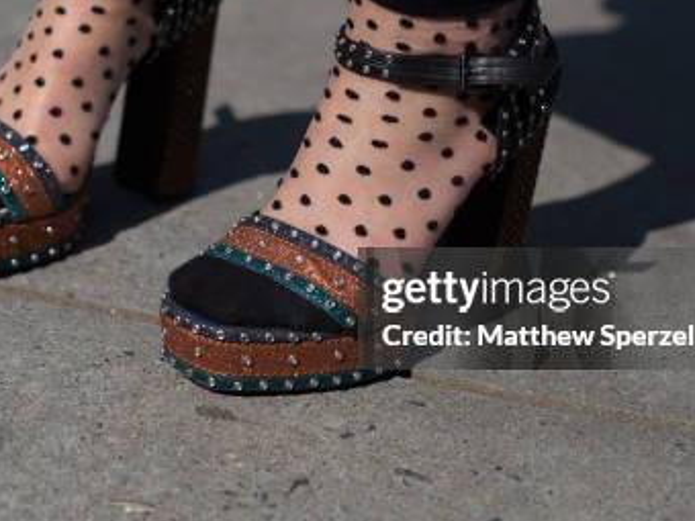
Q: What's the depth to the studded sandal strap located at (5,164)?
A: 1092 millimetres.
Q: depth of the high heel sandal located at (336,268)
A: 1024 millimetres.
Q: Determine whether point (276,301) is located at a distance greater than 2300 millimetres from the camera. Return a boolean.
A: False
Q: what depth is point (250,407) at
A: 1013 millimetres.
